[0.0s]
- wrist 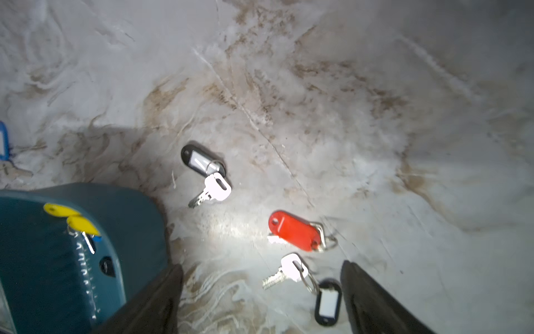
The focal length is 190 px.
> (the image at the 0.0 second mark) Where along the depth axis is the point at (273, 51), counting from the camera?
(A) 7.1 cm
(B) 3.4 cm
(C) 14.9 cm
C
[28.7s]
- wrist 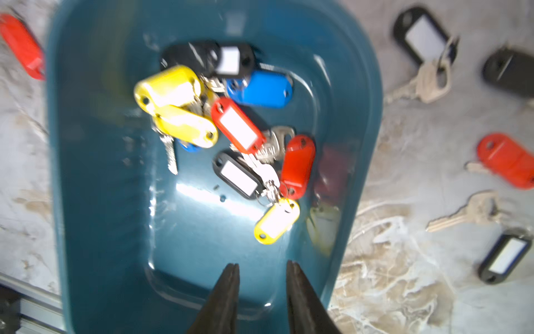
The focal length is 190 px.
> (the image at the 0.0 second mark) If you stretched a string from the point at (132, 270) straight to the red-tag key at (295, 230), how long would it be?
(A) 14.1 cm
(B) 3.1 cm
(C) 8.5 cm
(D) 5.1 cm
A
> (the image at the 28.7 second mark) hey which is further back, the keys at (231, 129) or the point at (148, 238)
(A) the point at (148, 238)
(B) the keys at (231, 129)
A
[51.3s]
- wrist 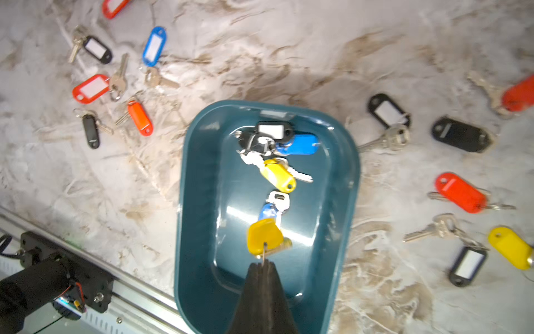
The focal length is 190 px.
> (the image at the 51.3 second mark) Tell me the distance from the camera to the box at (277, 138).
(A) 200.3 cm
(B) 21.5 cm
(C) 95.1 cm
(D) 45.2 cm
B
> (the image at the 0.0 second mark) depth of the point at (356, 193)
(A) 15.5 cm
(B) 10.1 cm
A
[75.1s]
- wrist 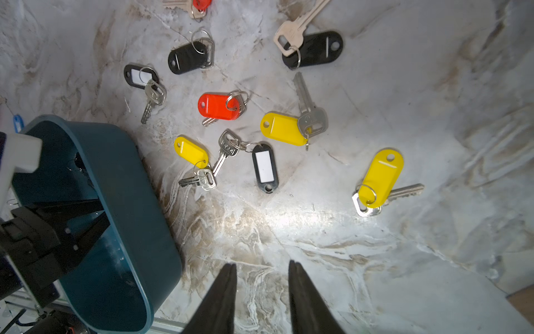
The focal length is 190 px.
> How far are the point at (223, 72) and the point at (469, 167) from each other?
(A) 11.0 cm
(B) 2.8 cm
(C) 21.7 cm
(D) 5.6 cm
C
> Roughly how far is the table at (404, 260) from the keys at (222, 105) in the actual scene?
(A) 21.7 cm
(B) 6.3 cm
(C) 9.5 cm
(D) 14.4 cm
A
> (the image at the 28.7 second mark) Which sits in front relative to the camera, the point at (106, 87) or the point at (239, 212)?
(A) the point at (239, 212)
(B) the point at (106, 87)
B
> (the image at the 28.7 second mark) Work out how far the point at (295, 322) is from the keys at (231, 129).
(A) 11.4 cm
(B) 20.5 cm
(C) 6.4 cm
A
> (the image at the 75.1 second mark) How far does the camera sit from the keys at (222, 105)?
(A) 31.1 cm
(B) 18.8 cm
B
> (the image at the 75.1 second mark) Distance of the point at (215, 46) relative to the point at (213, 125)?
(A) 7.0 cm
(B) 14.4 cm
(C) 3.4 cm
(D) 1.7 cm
A
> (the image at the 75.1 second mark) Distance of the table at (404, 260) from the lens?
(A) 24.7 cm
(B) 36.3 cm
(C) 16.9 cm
C
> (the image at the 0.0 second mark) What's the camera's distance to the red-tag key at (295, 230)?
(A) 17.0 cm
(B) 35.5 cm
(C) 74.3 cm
A
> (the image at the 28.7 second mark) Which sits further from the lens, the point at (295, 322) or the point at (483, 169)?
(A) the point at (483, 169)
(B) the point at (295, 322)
A
